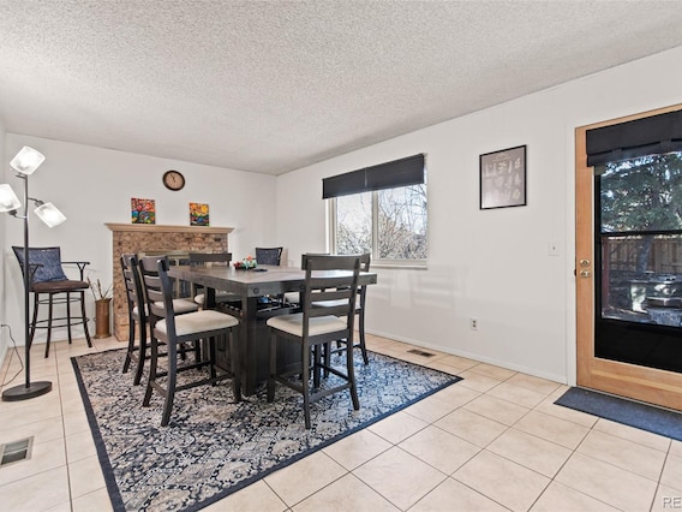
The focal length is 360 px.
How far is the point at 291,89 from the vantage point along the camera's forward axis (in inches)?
119

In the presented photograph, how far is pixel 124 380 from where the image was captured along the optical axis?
9.92ft

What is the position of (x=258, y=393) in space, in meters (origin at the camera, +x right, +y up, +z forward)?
(-0.61, -1.03, 2.68)

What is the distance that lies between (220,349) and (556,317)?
9.39 feet

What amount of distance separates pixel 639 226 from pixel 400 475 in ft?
7.81

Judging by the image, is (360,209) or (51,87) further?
(360,209)

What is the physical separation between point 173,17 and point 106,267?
12.3 feet

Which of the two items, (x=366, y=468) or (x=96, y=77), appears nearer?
(x=366, y=468)

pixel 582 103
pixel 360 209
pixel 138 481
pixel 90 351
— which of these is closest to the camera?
pixel 138 481

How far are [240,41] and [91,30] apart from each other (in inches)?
34.3

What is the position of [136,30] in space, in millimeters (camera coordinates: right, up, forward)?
(-1241, 1371, 2219)

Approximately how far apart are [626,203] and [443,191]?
5.27ft

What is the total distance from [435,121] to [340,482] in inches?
134

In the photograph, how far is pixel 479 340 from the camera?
135 inches

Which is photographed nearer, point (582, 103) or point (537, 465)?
point (537, 465)

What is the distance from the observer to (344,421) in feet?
7.49

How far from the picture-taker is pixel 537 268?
9.81 feet

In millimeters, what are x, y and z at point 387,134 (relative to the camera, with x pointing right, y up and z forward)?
(551, 1432, 4156)

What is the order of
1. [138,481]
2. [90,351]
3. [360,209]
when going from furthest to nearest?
1. [360,209]
2. [90,351]
3. [138,481]

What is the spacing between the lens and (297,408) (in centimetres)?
245

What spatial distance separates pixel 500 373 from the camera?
10.2 feet

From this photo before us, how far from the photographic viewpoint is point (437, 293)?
3.80 meters

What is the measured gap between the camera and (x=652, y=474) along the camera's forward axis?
169 cm
